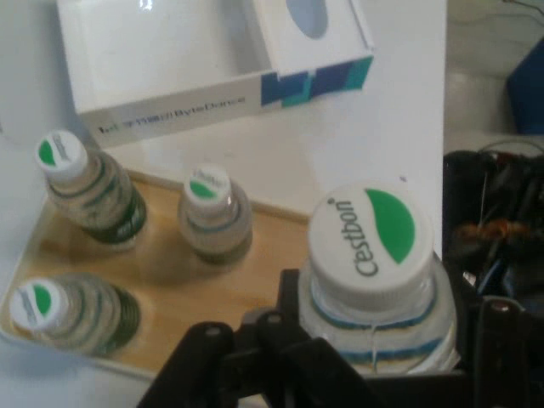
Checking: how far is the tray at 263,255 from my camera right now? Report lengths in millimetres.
~532 millimetres
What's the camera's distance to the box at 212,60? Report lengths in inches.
~23.6 inches
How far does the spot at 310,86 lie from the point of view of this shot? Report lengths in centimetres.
~55.6 centimetres
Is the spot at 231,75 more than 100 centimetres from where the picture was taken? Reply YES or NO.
NO
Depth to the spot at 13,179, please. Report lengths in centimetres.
~54.6 centimetres
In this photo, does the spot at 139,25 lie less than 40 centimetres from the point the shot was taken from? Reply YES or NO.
NO
